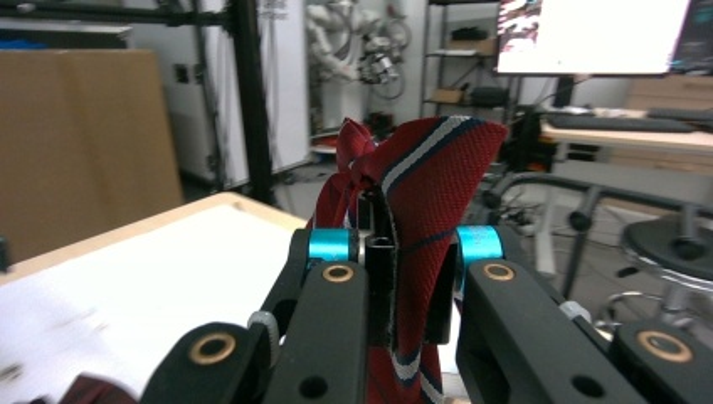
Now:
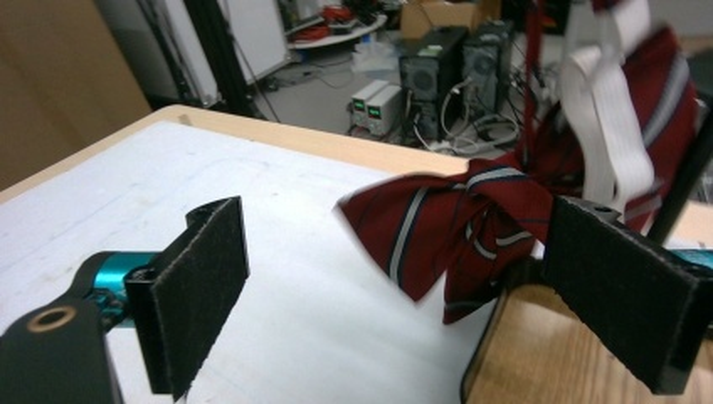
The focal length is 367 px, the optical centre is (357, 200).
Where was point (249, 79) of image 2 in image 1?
[272, 172]
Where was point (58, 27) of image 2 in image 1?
[128, 106]
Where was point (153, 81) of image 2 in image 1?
[187, 158]
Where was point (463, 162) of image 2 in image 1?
hidden
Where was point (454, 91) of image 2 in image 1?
hidden
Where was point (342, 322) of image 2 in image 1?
hidden
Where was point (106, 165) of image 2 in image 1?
[180, 232]
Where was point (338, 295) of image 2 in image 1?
hidden
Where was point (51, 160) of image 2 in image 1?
[79, 211]
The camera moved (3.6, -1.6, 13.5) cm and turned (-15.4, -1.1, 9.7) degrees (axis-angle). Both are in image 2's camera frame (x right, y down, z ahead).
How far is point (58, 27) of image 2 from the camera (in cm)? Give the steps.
Same point in image 1: (128, 106)
Lens distortion: small
Without the rotation = (128, 106) rotated by (15.4, 1.1, -9.7) degrees = (94, 38)
Shift in x = 94 − 58 = 36 px
Pixels from centre = 94 − 357 = -263 px
Depth = (focal length × move right − pixels from centre × move ahead) / shift = (367 × 3.6 − (-263) × 13.5) / 36 = (1321.2 − (-3550.5)) / 36 = 4871.7 / 36 = 135.3 cm
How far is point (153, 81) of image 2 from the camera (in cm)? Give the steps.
Same point in image 1: (187, 158)
Lens distortion: small
Without the rotation = (187, 158) rotated by (15.4, 1.1, -9.7) degrees = (172, 85)
Shift in x = 172 − 153 = 19 px
Pixels from centre = 172 − 357 = -185 px
Depth = (focal length × move right − pixels from centre × move ahead) / shift = (367 × 3.6 − (-185) × 13.5) / 19 = (1321.2 − (-2497.5)) / 19 = 3818.7 / 19 = 201.0 cm
